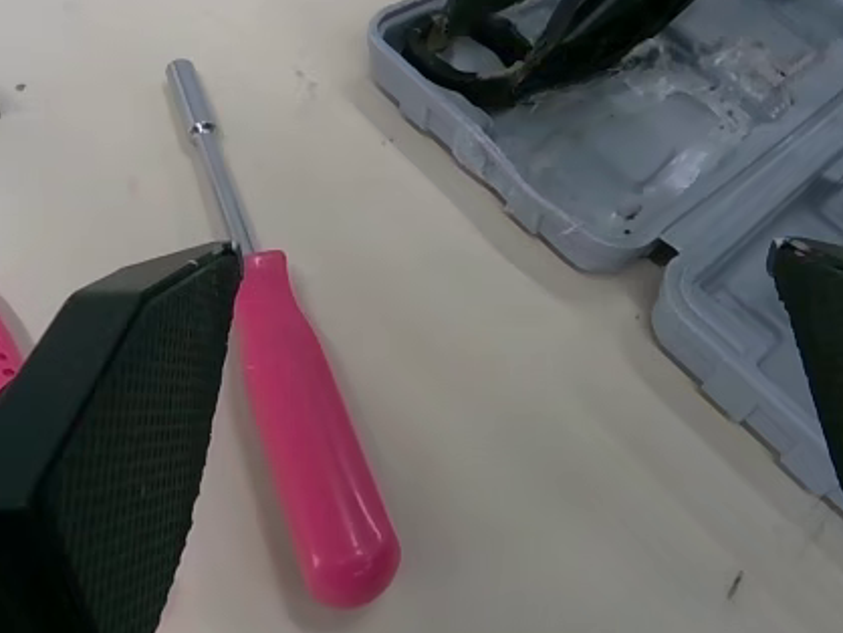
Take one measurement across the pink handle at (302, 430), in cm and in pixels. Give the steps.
Real size ≈ 1.9 cm
Edge pixels: (265, 445), (345, 413)
Size in pixels = √((345 - 265)² + (445 - 413)²) = 86 px
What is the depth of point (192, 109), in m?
0.250
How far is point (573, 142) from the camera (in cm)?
26.2
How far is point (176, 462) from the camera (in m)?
0.081
